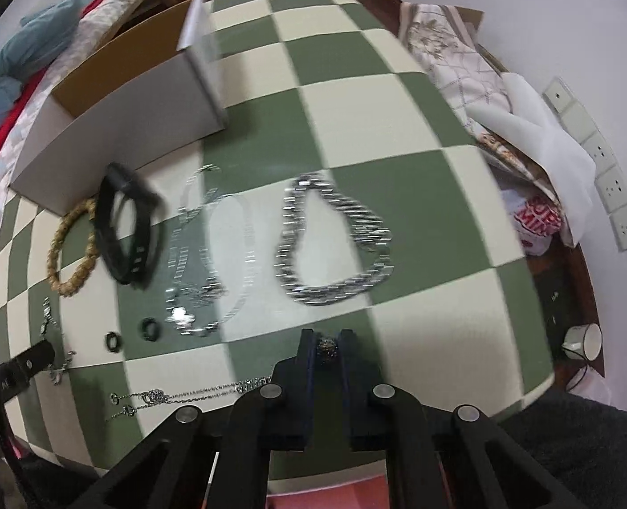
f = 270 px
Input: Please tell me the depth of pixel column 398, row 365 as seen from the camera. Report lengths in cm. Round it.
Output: Maybe 12 centimeters.
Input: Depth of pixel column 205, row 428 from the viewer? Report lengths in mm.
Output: Maybe 61 millimeters.
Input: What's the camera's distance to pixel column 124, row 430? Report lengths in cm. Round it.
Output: It's 12 centimeters away.
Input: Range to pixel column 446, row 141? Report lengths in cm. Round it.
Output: I'd estimate 15 centimeters.
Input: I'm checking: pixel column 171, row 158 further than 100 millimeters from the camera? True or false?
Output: true
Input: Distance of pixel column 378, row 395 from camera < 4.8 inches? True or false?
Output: true
